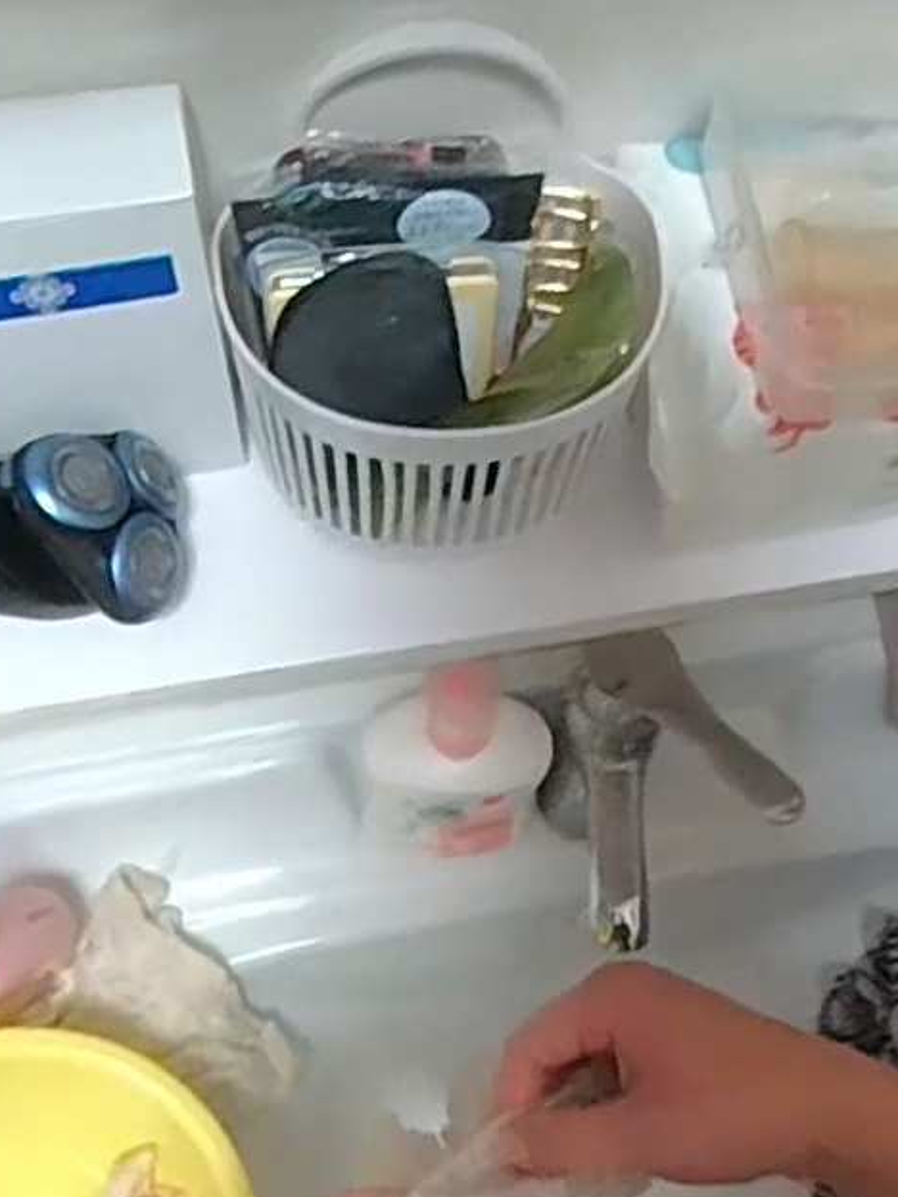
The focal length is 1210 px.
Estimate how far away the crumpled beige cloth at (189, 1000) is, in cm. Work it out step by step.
Opposite edges: (76, 947), (299, 1060)
Physical size: about 13.7 cm
Apparent size = sqrt((299 - 76)^2 + (1060 - 947)^2) = 250 px
Distance = focal length * physical size / apparent size = 1210 * 13.7 / 250 = 66.3 cm
